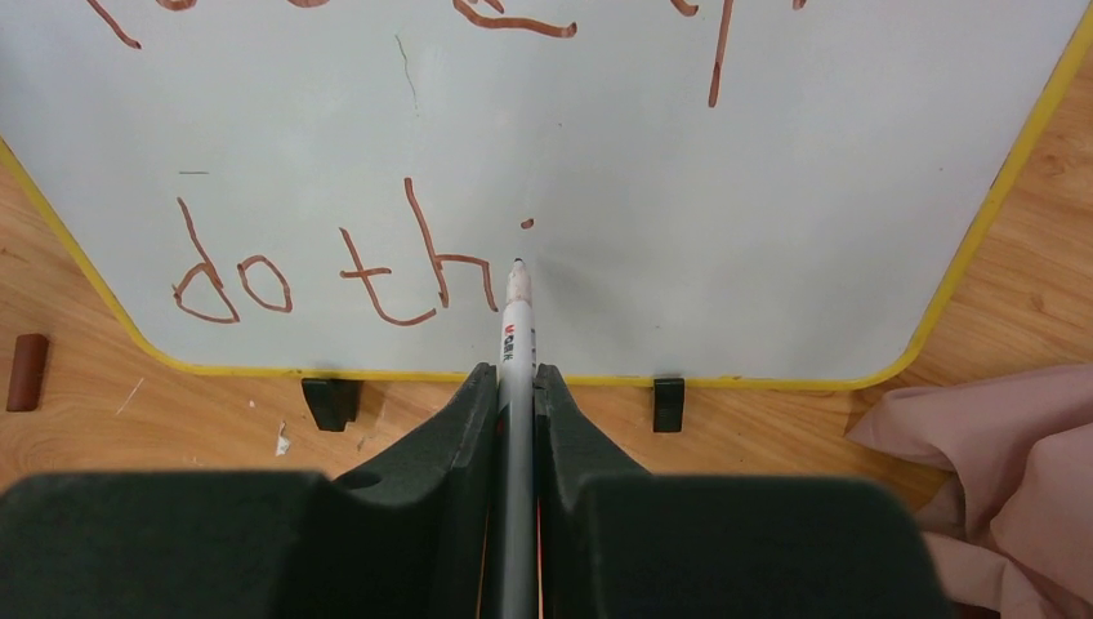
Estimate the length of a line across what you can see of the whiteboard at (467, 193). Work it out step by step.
Physical size ~ 33.7 cm
Edge pixels: (40, 193), (987, 193)
Apparent size = 987 - 40 = 947 px
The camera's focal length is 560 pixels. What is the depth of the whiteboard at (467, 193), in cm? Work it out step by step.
Distance = focal length * physical size / apparent size = 560 * 33.7 / 947 = 19.9 cm
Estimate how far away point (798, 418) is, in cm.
26.4
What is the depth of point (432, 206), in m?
0.198
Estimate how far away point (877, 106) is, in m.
0.164
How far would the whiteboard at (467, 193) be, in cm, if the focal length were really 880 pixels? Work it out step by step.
Distance = focal length * physical size / apparent size = 880 * 33.7 / 947 = 31.3 cm
